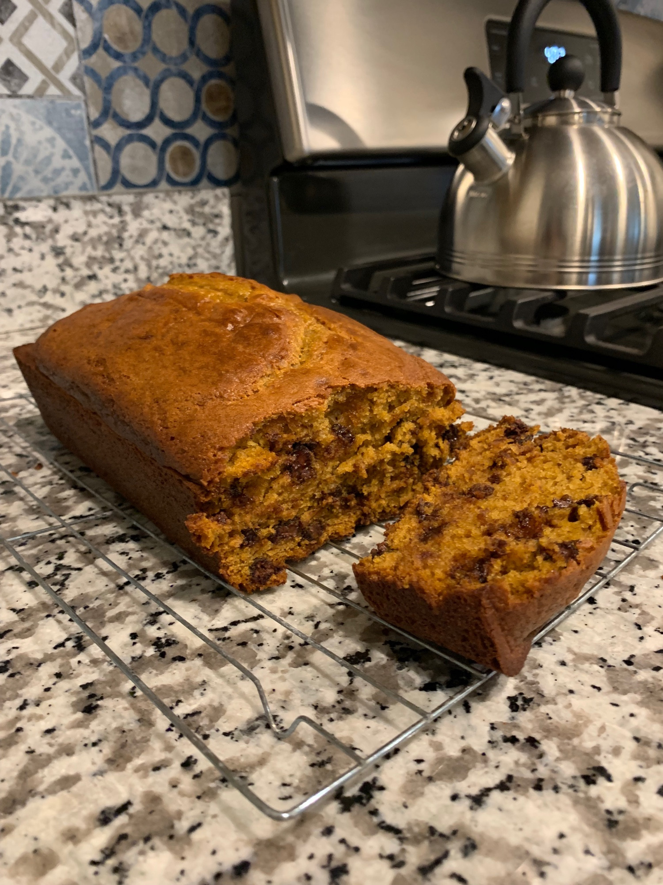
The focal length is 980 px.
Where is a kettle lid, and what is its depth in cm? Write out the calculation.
Pixel: (567, 98)
Opposite edges: (529, 104), (619, 111)
Apparent span = √((619 − 529)² + (111 − 104)²) = 90 px
Physical span ≈ 8.9 cm
Depth = focal length × physical span ÷ apparent span = 980 × 8.9 ÷ 90 = 96.9 cm
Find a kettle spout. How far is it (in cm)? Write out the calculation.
Pixel: (482, 130)
Opposite edges: (477, 68), (483, 183)
Apparent span = √((483 − 477)² + (183 − 68)²) = 115 px
Physical span ≈ 10.8 cm
Depth = focal length × physical span ÷ apparent span = 980 × 10.8 ÷ 115 = 92.0 cm
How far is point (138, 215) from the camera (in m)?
1.07
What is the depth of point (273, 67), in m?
1.01
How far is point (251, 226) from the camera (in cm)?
114.0
